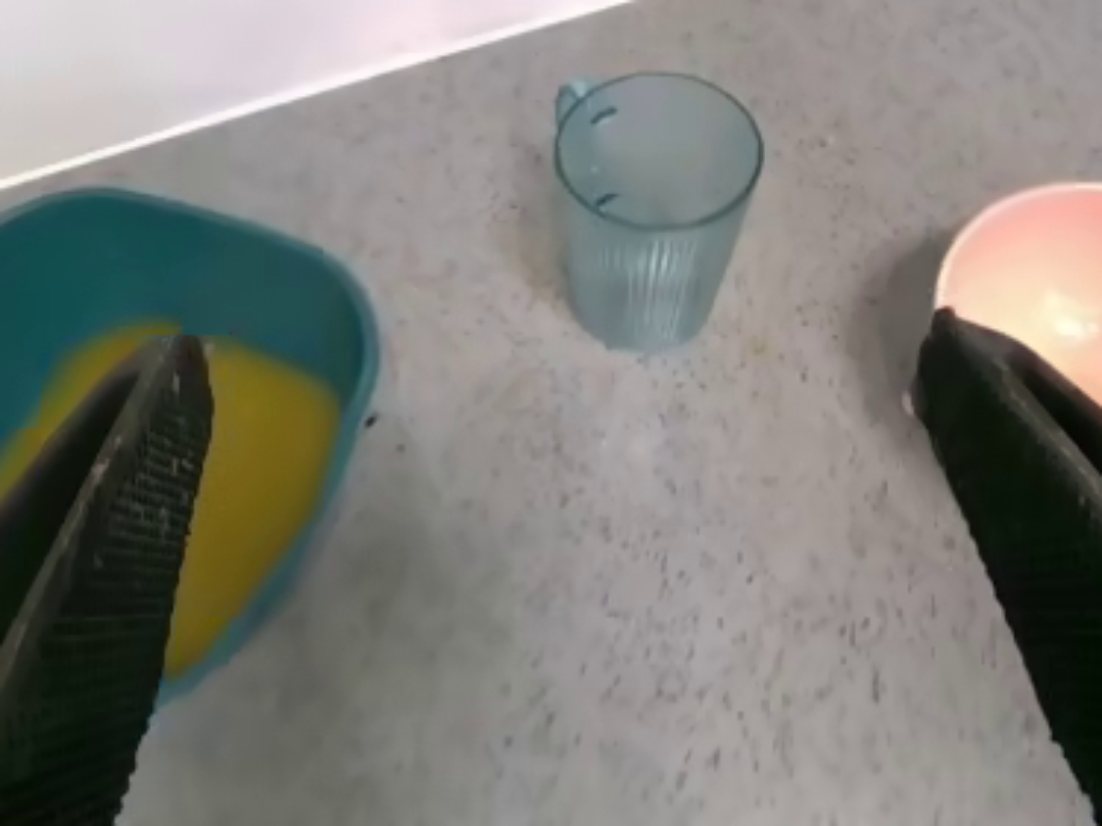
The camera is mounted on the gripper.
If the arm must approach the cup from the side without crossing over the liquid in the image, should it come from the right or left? right
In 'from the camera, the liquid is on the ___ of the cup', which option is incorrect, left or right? right
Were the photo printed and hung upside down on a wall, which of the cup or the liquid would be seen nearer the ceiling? the liquid
